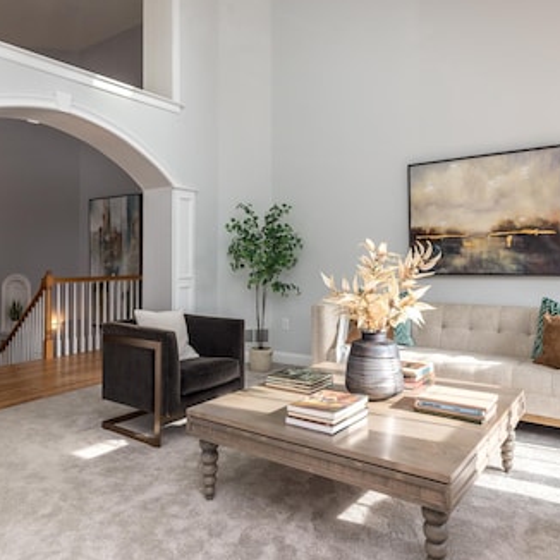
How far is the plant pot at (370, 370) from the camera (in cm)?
242.2
